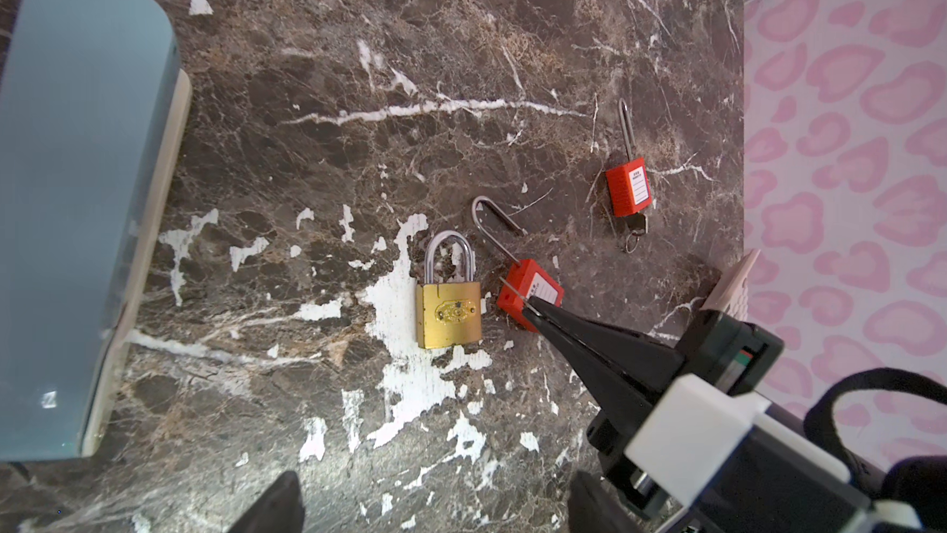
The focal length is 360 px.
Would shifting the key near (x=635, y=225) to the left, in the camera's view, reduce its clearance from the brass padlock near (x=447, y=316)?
Yes
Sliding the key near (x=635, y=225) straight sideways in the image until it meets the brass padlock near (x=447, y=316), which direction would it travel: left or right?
Left
